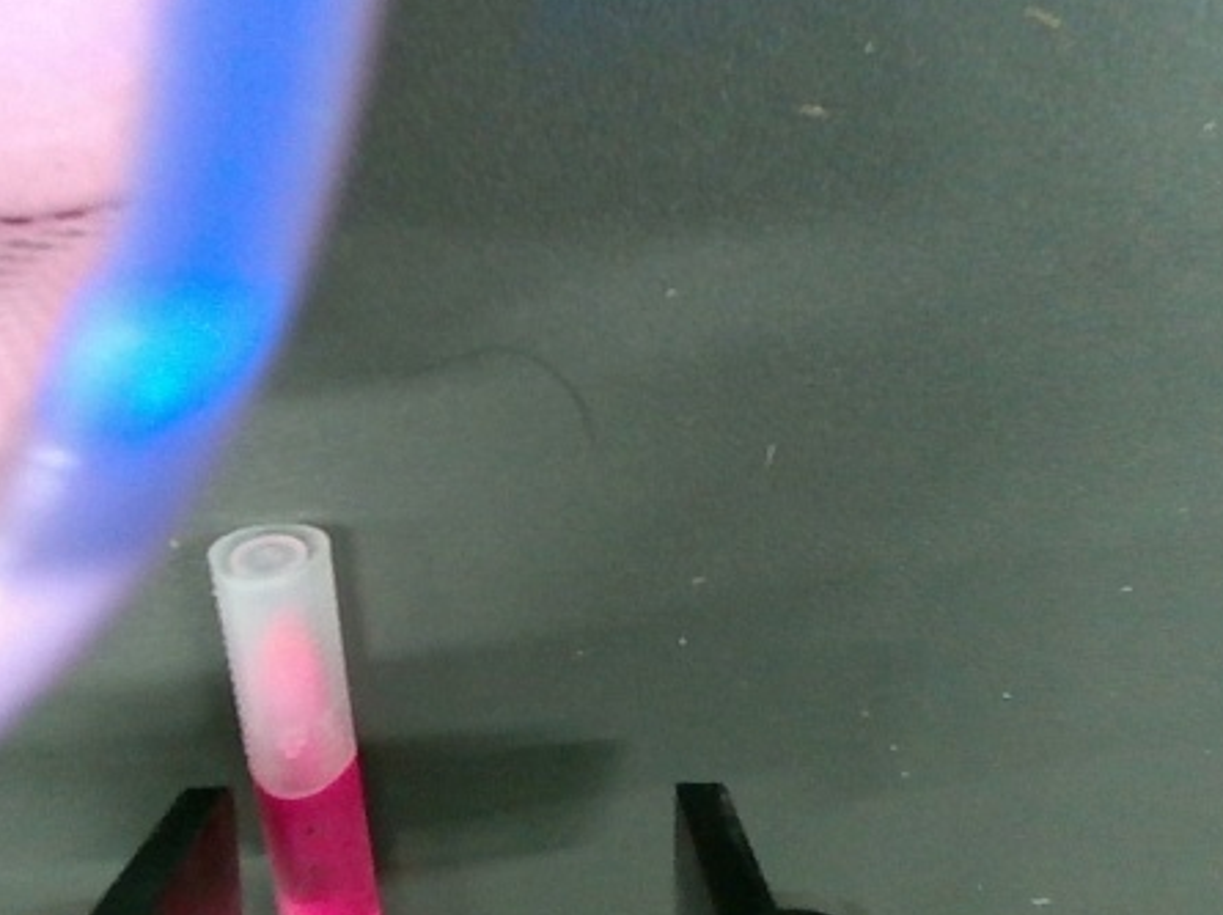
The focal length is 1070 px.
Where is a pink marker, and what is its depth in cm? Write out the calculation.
Position in the image: (306, 850)
Edge pixels: (264, 834), (368, 819)
Size in pixels = √((368 − 264)² + (834 − 819)²) = 105 px
True size ≈ 1.5 cm
Depth = focal length × true size / size in pixels = 1070 × 1.5 / 105 = 15.3 cm
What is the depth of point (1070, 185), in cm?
13.1
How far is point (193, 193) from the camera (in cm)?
12.0
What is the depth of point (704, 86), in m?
0.121
